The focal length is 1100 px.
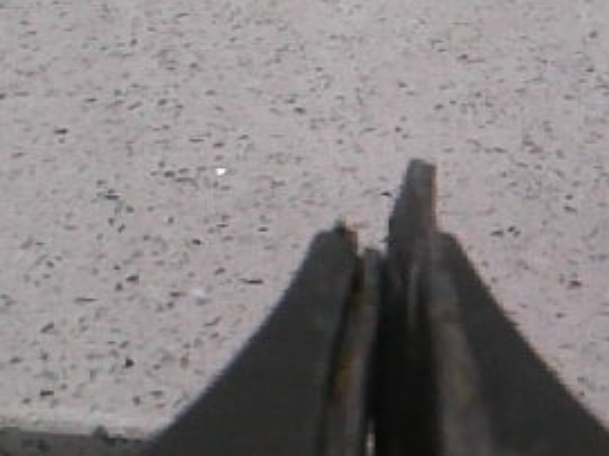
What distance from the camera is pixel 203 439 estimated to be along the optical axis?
0.258 feet

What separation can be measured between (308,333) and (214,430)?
21mm

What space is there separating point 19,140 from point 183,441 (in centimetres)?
18.5

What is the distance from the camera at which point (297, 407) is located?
0.084 metres

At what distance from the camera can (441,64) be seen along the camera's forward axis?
0.931 ft

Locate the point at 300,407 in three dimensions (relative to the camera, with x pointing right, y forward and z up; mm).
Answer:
(0, 84, -13)

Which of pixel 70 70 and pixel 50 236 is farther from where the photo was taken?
pixel 70 70

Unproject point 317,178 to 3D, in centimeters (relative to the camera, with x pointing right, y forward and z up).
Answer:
(0.3, 24.3, 1.1)

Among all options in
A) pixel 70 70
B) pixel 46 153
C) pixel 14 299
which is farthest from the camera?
pixel 70 70

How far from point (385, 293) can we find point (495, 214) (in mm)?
114

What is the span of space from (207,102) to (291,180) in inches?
1.47

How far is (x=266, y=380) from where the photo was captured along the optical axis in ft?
0.292

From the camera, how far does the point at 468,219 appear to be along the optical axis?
0.232 meters

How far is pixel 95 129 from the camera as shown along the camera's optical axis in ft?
0.842

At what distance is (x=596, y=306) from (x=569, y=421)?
0.135 meters

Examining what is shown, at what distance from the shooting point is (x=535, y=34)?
0.298m

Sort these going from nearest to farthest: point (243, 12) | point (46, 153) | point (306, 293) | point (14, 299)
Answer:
point (306, 293)
point (14, 299)
point (46, 153)
point (243, 12)

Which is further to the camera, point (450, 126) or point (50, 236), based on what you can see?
point (450, 126)

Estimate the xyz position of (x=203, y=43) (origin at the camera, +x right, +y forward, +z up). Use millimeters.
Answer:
(-27, 289, 48)

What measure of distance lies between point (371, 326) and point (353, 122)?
0.147m

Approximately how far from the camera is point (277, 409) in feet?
0.274

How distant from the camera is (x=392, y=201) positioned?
23.7 centimetres

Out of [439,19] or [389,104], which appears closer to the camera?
[389,104]
